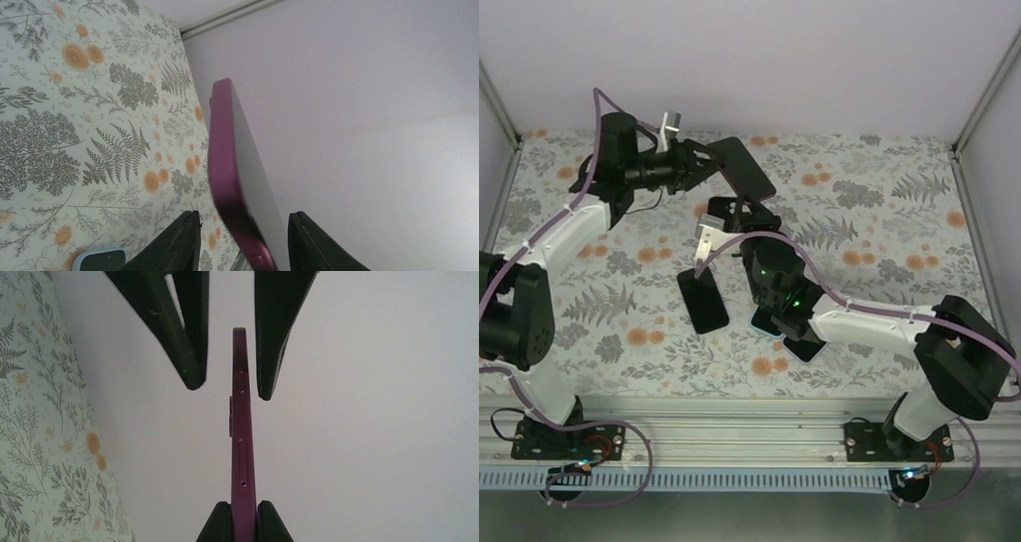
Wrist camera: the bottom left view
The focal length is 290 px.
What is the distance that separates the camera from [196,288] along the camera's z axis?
0.478 ft

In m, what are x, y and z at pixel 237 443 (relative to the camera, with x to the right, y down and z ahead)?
(-0.001, 0.013, 0.100)

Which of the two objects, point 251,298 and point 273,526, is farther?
point 251,298

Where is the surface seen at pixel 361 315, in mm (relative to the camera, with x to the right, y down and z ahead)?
(201, -148, 468)

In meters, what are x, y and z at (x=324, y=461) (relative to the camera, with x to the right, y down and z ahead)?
(0.159, 0.103, 0.526)

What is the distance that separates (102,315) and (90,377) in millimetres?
109

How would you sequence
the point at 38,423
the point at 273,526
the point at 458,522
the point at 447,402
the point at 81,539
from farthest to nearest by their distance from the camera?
the point at 458,522 > the point at 447,402 > the point at 81,539 > the point at 38,423 > the point at 273,526

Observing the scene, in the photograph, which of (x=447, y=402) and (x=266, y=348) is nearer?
(x=266, y=348)

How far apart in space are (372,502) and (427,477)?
109 millimetres

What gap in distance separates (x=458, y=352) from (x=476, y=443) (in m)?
0.170

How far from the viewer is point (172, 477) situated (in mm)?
545

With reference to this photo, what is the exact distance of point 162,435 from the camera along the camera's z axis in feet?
1.738

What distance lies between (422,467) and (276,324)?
54.3cm

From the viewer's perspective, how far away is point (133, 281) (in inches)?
4.15

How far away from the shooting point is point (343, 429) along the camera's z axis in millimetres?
511

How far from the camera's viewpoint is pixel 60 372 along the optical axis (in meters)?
0.454

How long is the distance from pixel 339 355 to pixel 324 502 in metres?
0.278

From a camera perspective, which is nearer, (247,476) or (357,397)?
(247,476)

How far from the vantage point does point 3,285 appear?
0.379 metres

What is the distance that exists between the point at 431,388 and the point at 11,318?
64.7 cm

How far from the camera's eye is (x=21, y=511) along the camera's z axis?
32.8 centimetres

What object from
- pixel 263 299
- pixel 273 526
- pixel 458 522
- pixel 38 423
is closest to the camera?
pixel 273 526

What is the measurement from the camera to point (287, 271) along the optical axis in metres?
0.091
